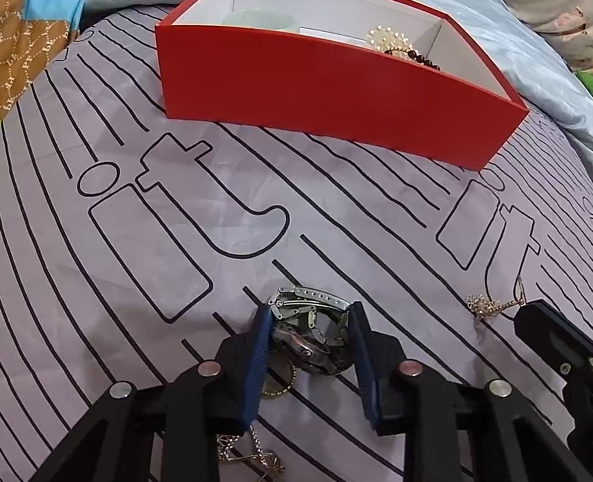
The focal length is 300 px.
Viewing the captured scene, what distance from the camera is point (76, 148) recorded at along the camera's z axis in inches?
5.80

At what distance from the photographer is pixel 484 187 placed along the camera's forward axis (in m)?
0.188

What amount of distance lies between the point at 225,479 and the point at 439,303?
133mm

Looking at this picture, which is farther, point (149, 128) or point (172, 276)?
point (149, 128)

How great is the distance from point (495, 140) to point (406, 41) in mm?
141

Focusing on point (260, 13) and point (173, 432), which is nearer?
point (173, 432)

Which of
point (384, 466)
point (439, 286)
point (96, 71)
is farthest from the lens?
point (96, 71)

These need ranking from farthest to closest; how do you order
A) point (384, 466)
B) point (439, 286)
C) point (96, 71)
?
point (96, 71), point (439, 286), point (384, 466)

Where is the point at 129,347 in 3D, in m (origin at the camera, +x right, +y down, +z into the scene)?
(-0.072, 0.046, 0.110)

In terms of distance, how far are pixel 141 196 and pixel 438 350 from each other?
170mm

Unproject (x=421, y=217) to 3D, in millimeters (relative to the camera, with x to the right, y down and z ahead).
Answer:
(73, -13, 166)

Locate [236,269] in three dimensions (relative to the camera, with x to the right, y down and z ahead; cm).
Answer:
(-2.7, 1.3, 13.5)

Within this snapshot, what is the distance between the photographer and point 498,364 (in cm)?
13.2

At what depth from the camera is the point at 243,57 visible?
13.4cm

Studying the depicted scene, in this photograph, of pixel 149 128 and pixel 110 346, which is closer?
pixel 110 346

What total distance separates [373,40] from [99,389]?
0.324m

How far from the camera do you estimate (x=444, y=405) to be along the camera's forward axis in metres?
0.060

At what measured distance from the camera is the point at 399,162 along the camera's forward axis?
182mm

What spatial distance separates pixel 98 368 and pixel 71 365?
0.050 feet

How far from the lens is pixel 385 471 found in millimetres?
102

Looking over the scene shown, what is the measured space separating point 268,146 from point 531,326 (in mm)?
171

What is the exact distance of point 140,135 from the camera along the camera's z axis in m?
0.160

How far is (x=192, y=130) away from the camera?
16.8 cm
